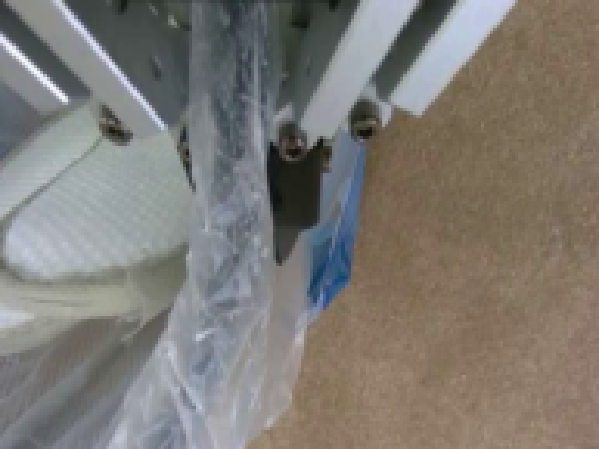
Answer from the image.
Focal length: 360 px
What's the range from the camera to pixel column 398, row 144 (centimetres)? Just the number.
36.0
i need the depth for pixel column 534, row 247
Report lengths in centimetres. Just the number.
34.0
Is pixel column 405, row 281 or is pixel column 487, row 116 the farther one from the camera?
pixel column 405, row 281
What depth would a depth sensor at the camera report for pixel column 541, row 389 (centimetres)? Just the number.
36.7
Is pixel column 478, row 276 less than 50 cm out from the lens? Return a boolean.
true
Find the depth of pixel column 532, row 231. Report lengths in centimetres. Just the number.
33.7
